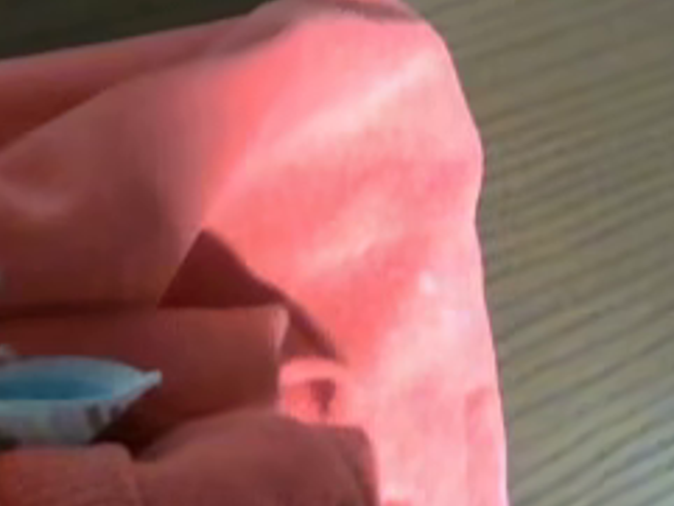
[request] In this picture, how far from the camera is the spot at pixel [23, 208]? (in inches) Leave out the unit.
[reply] 4.6
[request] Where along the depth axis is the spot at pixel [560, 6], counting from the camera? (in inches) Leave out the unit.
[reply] 8.0
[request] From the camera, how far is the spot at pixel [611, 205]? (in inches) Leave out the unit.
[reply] 8.2
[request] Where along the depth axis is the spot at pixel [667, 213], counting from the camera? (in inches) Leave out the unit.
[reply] 8.5
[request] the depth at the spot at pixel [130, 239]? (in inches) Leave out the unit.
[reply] 4.8
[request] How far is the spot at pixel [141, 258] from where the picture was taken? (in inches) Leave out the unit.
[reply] 4.8
